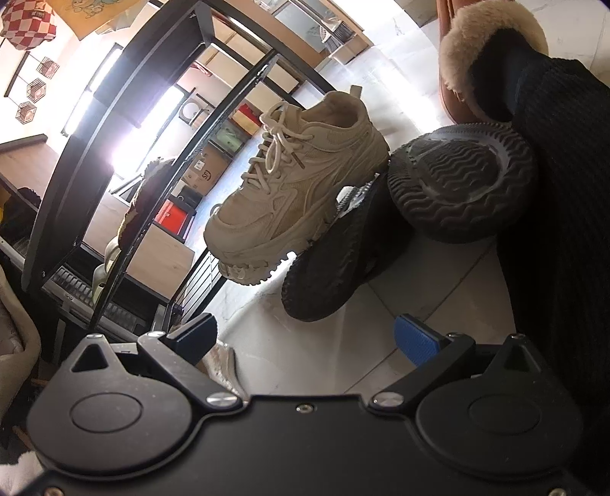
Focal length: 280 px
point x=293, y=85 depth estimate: 92.8 inches.
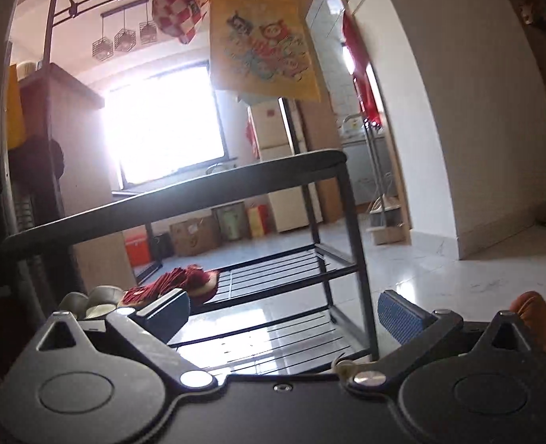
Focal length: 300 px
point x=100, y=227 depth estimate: 18.1 inches.
